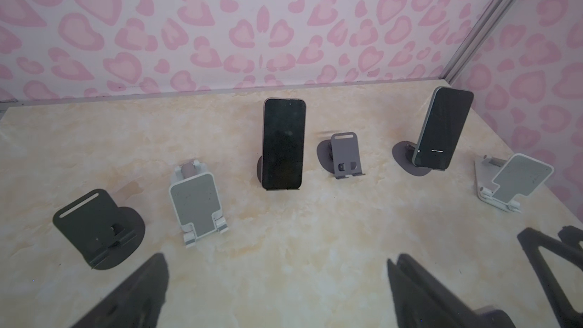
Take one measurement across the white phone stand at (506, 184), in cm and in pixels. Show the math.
Physical size ≈ 10.8 cm
Edge pixels: (497, 207), (519, 153)
Apparent size = √((519 - 497)² + (207 - 153)²) = 58 px
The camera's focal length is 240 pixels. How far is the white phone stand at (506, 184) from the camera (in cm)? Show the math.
Depth = focal length · physical size / apparent size = 240 · 10.8 / 58 = 44.7 cm
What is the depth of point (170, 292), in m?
0.33
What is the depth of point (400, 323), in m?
0.09
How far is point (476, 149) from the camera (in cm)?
56.1
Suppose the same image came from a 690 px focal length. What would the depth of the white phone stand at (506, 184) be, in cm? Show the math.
Depth = focal length · physical size / apparent size = 690 · 10.8 / 58 = 128.5 cm
